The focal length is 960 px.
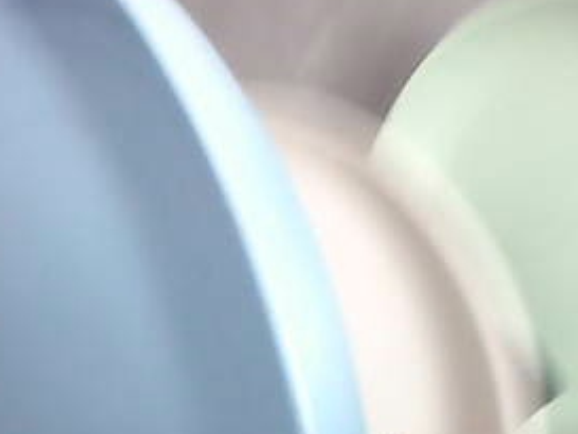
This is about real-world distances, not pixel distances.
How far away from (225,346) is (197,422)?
16mm

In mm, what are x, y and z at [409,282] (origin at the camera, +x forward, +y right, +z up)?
(292, 37, -20)

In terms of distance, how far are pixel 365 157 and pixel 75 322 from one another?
133mm

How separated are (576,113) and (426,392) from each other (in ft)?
0.547

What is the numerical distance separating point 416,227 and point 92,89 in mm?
137

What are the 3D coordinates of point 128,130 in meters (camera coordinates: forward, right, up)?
(0.162, -0.026, 0.014)

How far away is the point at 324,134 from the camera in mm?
300

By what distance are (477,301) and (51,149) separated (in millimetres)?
140

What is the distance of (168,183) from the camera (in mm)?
157

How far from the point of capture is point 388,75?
0.568 m

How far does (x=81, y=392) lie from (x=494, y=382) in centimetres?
13.2

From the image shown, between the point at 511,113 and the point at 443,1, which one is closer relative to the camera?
the point at 511,113

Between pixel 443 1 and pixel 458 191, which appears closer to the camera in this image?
pixel 458 191

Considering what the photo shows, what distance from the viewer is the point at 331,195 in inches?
12.16

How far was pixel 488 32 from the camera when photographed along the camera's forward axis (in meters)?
0.401

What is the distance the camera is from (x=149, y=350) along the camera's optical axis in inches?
6.53

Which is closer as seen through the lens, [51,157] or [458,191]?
[51,157]

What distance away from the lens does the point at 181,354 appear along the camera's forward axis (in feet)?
0.525

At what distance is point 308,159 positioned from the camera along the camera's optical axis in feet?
1.013

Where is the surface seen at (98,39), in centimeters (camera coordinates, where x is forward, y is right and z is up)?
(16.2, -3.1, 2.9)

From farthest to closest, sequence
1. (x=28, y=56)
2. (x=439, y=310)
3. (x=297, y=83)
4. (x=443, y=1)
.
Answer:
(x=443, y=1)
(x=297, y=83)
(x=439, y=310)
(x=28, y=56)

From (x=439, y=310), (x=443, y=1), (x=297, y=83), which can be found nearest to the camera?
(x=439, y=310)

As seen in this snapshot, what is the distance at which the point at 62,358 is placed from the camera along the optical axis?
182mm
